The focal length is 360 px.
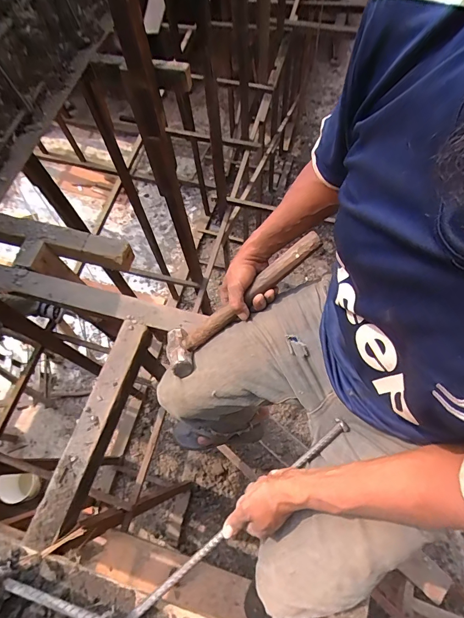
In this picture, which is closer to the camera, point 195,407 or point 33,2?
point 195,407

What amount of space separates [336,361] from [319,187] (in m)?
0.249

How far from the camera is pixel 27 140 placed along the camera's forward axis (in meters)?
0.865

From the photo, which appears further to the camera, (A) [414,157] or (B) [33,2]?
(B) [33,2]

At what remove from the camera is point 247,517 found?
0.479 m

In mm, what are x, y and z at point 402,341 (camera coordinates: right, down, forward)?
(144, 27, 300)

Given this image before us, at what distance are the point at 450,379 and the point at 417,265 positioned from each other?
86mm

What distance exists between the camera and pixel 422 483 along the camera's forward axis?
38.9 centimetres

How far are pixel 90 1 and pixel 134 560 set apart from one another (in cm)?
183.1

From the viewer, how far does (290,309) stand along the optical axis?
22.74 inches

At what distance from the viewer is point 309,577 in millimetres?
478

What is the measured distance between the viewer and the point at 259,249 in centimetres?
57.2

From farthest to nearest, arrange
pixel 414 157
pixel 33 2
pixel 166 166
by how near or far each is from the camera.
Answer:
pixel 166 166 → pixel 33 2 → pixel 414 157

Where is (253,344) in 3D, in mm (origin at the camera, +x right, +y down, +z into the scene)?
(35, 56, 570)

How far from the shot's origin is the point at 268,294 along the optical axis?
0.583 meters

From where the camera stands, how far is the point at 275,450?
162.5 centimetres

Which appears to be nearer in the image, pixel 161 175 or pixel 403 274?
pixel 403 274

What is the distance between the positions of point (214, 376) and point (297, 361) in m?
0.137

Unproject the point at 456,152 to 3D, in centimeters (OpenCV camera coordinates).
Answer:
(12.8, -9.0, 20.3)

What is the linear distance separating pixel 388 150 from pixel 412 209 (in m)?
0.054

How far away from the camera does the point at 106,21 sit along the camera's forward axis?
93.3 centimetres

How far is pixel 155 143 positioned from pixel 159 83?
199mm

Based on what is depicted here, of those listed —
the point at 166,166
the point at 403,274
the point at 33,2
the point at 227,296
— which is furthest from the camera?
the point at 166,166
